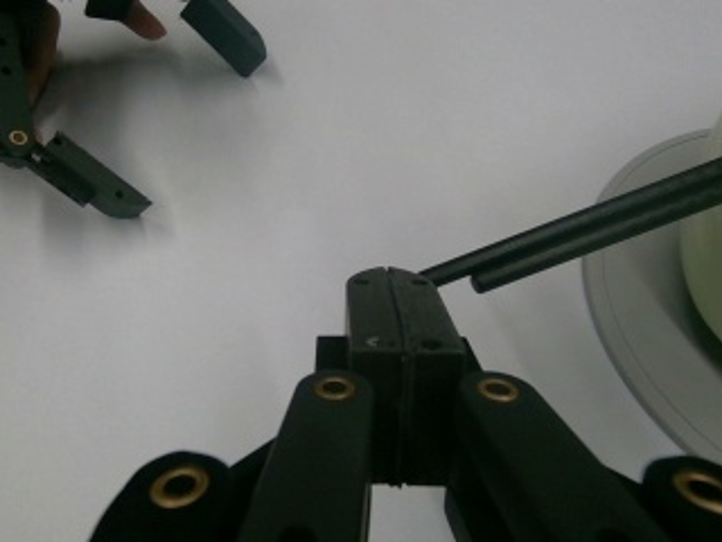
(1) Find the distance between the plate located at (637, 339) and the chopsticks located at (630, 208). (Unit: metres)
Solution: 0.094m
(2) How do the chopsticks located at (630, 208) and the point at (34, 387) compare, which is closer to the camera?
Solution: The chopsticks located at (630, 208)
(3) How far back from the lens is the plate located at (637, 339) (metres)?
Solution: 0.167m
